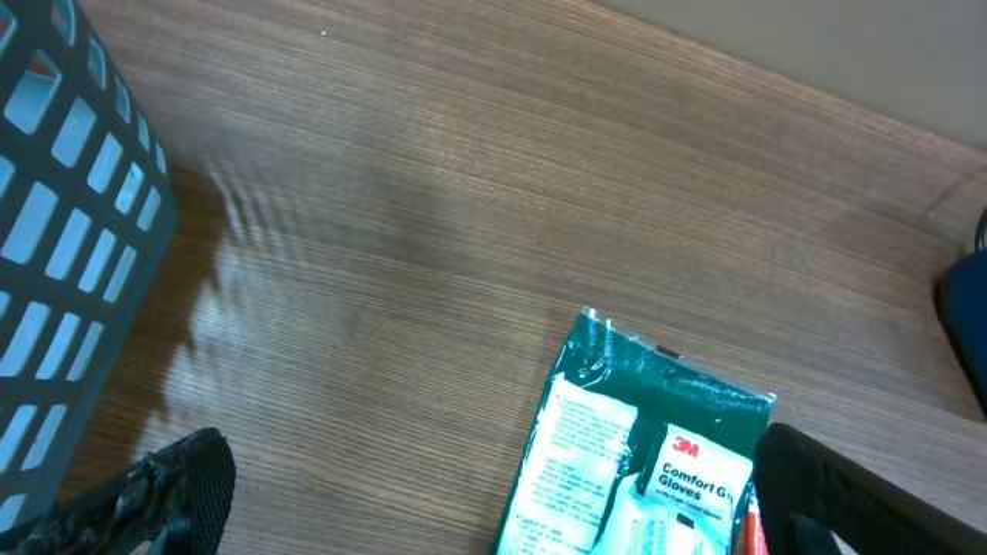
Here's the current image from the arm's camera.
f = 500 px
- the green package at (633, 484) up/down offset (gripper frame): 15.6 cm down
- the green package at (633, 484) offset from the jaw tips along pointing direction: 13.1 cm
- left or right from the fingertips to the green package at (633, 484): right
